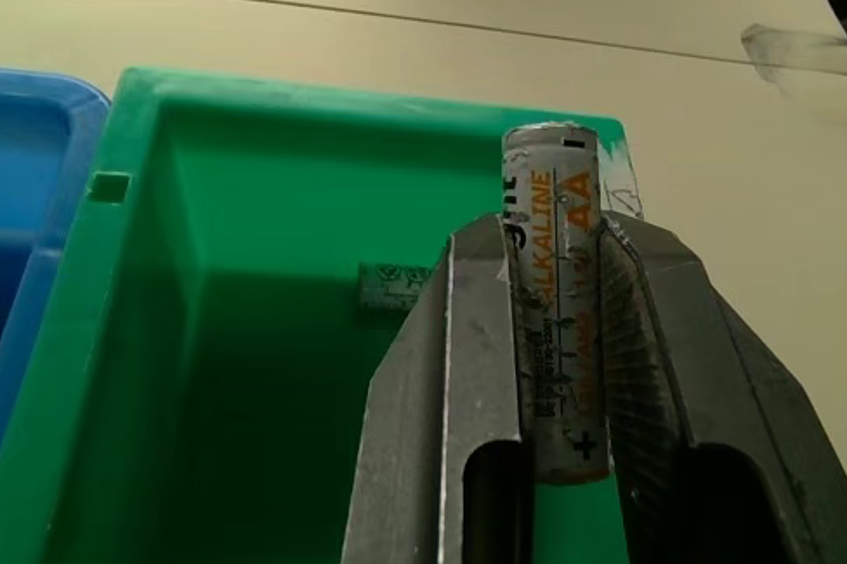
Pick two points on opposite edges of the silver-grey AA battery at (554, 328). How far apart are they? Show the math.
Real size ≈ 4.8 cm
Edge pixels: (547, 123), (560, 482)
Apparent size = sqrt((560 - 547)^2 + (482 - 123)^2) = 359 px
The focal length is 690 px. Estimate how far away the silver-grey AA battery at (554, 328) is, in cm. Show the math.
Depth = focal length * real size / apparent size = 690 * 4.8 / 359 = 9.2 cm
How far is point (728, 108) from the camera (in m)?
0.319
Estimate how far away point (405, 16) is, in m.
0.306
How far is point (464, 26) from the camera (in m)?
0.311
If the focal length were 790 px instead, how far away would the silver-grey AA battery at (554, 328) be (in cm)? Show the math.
Depth = focal length * real size / apparent size = 790 * 4.8 / 359 = 10.6 cm
